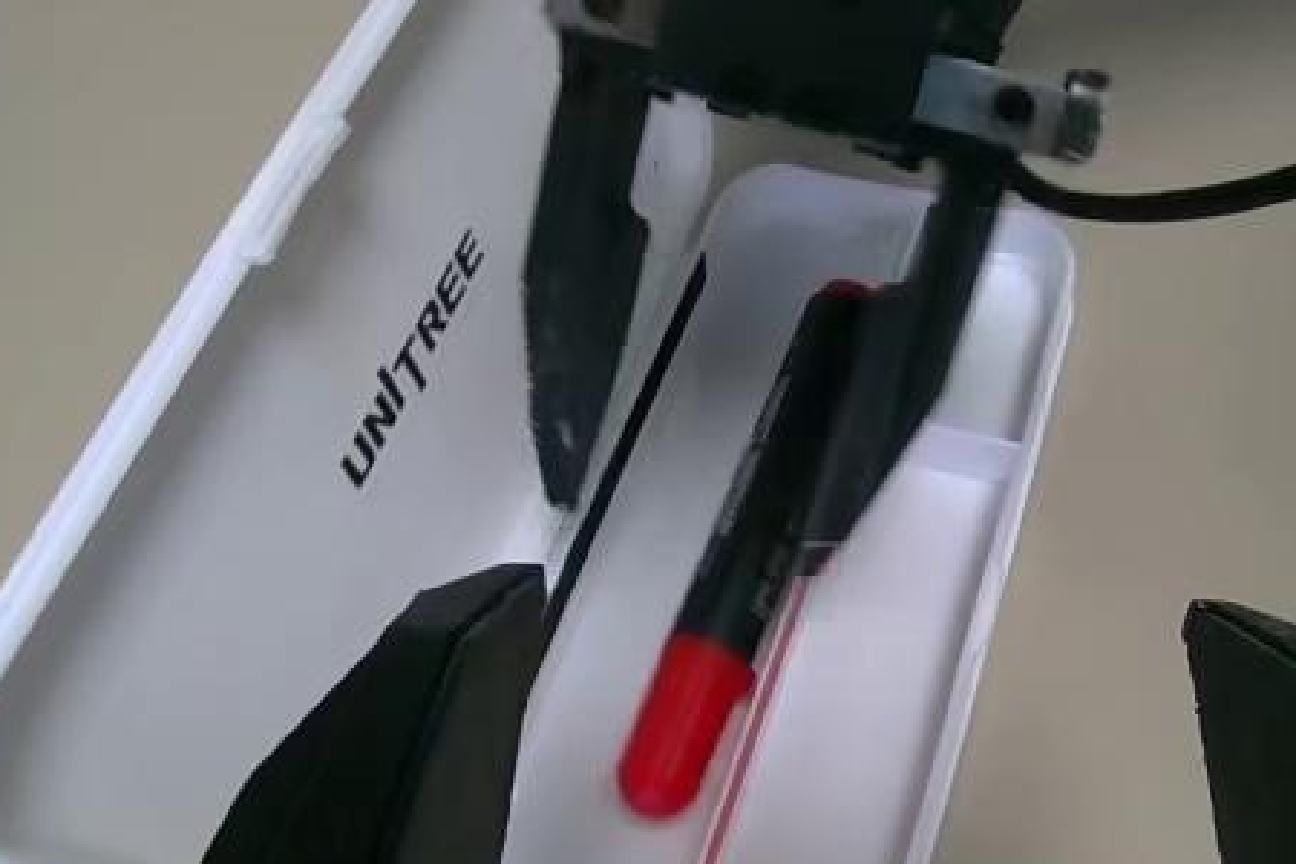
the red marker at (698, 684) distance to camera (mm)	213
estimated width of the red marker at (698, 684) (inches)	0.7
